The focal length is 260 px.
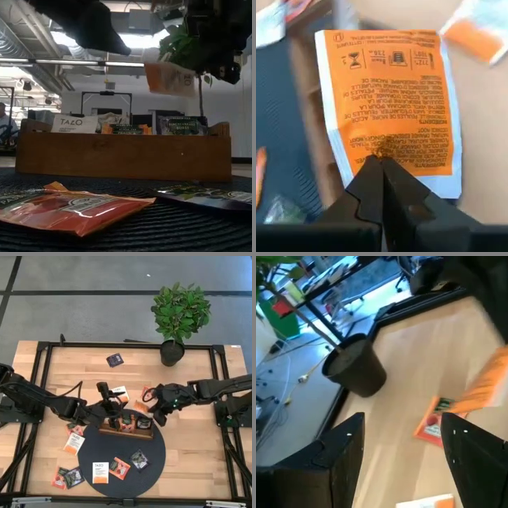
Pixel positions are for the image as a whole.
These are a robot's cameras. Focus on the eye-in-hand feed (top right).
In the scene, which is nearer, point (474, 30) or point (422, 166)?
point (422, 166)

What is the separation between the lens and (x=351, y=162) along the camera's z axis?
4.22 inches

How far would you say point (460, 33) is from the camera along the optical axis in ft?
0.889

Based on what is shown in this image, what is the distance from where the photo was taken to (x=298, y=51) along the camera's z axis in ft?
0.947

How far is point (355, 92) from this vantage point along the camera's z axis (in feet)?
0.360

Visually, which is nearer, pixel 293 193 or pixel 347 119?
pixel 347 119

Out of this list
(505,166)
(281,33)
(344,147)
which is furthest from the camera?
(281,33)

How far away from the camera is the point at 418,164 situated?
0.113 meters

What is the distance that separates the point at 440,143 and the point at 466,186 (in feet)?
0.438

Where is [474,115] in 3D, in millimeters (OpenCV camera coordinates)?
(83, -9, 248)

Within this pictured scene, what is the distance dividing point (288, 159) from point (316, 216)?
7.8cm

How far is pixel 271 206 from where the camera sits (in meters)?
0.297

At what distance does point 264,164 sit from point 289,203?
0.211ft

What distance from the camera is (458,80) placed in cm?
26.2

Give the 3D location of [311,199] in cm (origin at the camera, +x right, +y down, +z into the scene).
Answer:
(-7.7, 8.1, 28.3)

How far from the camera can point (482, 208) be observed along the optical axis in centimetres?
22.5

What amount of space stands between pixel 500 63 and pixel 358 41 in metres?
0.182

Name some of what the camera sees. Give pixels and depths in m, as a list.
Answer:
- orange sachet [386,98]: 0.112 m
